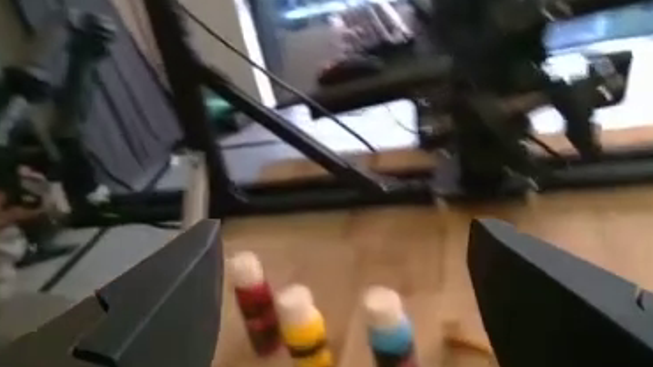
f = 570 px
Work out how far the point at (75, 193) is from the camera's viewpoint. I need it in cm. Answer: 88.3 cm
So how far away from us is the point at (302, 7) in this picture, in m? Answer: 3.737 m
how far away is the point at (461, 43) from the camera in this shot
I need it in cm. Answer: 51.1 cm
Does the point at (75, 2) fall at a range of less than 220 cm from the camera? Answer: no
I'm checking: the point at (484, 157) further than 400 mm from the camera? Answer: yes
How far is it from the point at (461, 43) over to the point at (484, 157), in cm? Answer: 22.1 cm
